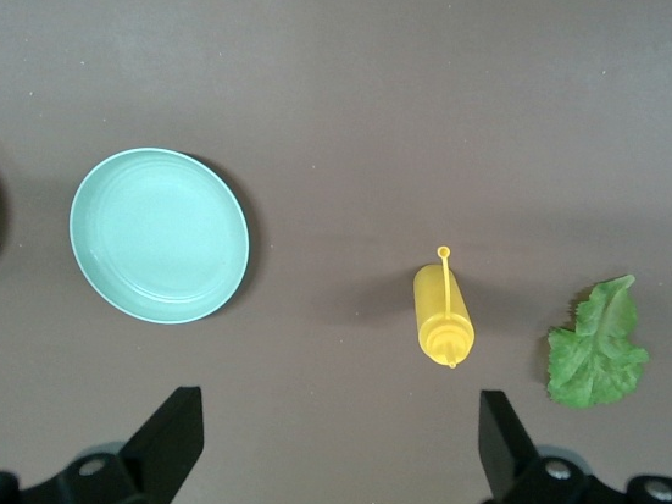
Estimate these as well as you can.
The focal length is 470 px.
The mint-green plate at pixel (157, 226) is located 17.3 in from the end effector's fingertips.
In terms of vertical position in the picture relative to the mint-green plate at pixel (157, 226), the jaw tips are further down.
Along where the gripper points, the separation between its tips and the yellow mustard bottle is 8.8 in.
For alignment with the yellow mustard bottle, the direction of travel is right.
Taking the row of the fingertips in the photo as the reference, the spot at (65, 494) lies below it.
